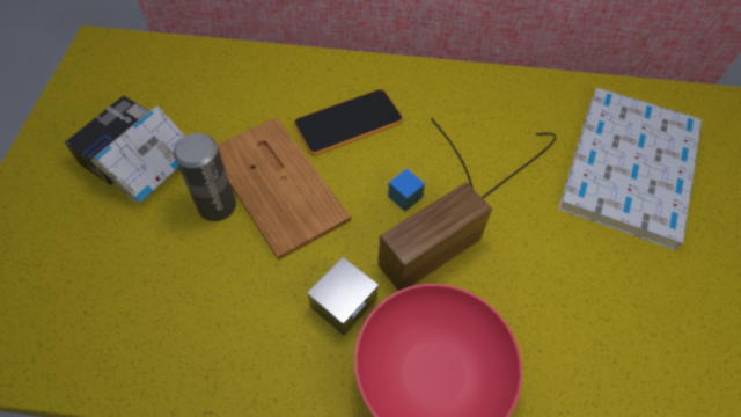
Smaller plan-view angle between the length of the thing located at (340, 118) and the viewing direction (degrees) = 62
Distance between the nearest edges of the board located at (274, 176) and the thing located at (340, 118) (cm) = 1
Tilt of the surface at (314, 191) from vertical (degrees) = 90
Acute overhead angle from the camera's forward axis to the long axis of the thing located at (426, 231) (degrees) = 53
